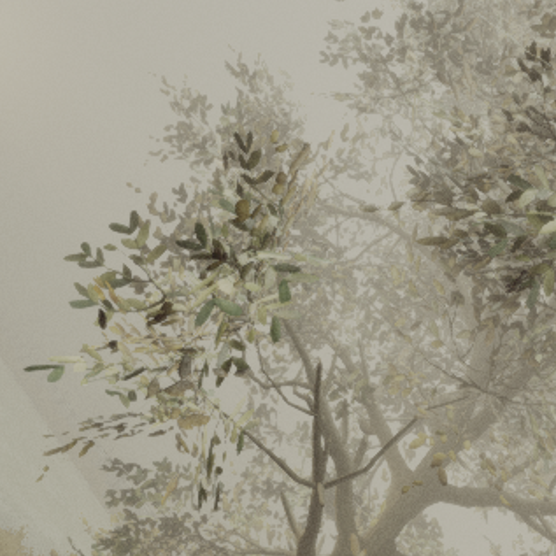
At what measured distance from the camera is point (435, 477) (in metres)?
7.50

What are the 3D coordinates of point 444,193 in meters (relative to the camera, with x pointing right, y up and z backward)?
(1.10, 0.56, -3.50)

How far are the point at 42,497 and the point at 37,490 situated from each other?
37cm

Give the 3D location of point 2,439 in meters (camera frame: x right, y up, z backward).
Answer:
(-10.52, -6.06, -24.65)

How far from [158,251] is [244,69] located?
5.47 meters

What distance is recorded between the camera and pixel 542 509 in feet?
23.1

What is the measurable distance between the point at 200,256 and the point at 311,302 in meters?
7.78

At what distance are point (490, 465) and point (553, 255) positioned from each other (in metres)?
2.21

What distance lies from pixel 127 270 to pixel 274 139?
94.8 inches

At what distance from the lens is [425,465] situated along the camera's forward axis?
7605 millimetres

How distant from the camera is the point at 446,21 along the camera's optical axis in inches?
238

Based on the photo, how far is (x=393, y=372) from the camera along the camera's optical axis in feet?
16.2

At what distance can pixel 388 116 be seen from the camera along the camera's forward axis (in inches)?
430

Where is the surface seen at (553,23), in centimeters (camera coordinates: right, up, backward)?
(230, 213, -420)

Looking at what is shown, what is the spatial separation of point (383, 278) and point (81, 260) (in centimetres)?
734
